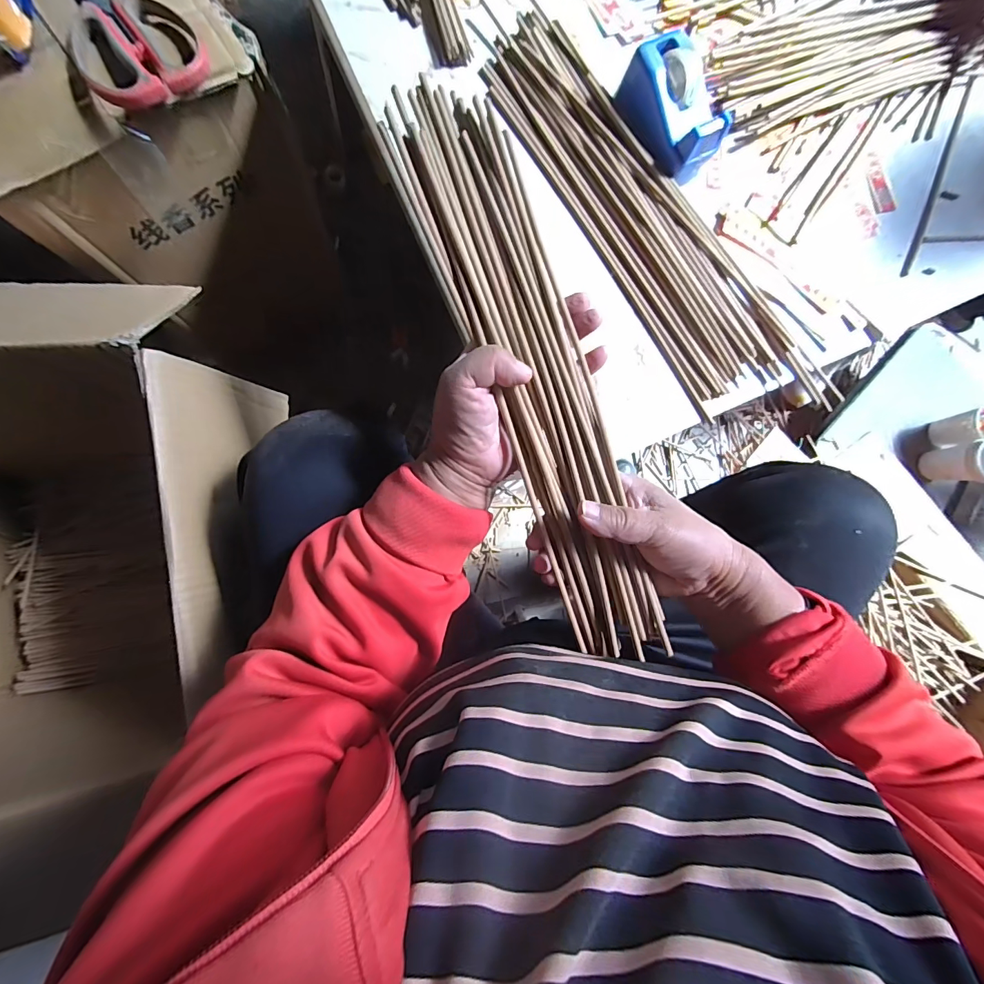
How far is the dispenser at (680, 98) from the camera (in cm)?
37.6
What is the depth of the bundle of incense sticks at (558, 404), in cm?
27.5
